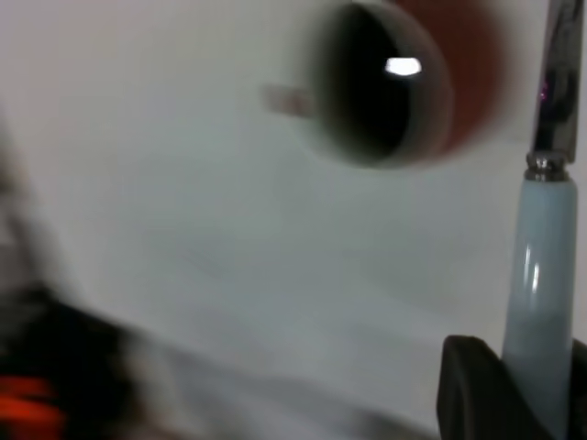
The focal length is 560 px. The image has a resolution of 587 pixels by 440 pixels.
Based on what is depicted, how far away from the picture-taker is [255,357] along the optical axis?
0.55 meters

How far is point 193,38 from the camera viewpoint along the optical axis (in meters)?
0.43

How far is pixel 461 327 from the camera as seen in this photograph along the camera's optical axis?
0.38 metres

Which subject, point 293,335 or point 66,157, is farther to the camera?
point 66,157

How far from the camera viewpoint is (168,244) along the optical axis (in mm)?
577

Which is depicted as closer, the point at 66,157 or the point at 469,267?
the point at 469,267

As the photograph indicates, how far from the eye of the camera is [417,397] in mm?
431

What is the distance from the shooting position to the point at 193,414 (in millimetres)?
683

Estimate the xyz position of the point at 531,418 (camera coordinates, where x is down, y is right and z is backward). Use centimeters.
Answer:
(3.1, 3.8, -8.9)

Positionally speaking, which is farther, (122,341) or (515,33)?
(122,341)

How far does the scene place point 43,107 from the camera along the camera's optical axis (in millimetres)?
625

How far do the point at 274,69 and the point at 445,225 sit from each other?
161 millimetres

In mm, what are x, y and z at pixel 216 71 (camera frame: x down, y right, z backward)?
(-119, -56, -434)

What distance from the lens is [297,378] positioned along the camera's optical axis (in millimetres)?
519

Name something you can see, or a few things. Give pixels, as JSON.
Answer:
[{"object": "blue spoon", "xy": [541, 276]}]

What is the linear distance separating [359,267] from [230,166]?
139 millimetres

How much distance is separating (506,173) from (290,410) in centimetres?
33.2

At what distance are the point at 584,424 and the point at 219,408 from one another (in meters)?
0.57
